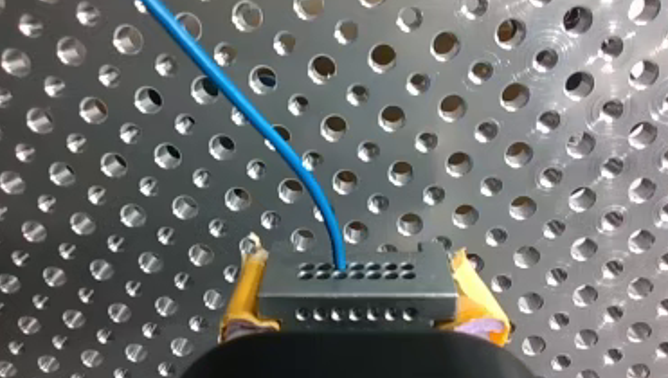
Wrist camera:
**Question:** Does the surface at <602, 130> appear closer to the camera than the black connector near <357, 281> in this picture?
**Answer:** No.

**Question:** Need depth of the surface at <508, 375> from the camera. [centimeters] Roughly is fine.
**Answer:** 8 cm.

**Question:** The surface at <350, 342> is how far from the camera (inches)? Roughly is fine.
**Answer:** 3 in.

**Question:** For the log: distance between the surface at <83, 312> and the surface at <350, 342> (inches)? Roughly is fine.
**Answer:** 7 in.

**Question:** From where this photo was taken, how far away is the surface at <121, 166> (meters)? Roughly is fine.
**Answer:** 0.20 m.

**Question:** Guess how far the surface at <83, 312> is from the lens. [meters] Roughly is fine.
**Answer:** 0.22 m.

